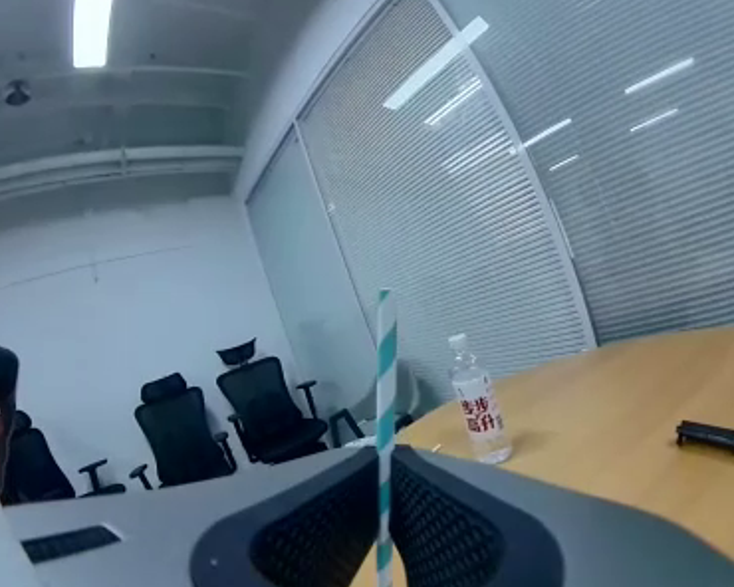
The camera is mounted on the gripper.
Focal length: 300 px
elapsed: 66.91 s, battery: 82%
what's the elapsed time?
66.91 s
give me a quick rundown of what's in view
A gripper holds a striped straw in an office-like room, with a wooden table, a clear bottle with red lettering, black chairs by a white wall, and glass partitions with blinds.
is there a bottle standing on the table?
Yes, a clear bottle is standing on the wooden table.
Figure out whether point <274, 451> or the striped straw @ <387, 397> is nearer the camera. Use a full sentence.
Comparing how far the striped straw @ <387, 397> and point <274, 451> are from the camera, the nearer is the striped straw @ <387, 397>.
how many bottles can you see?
Just one.
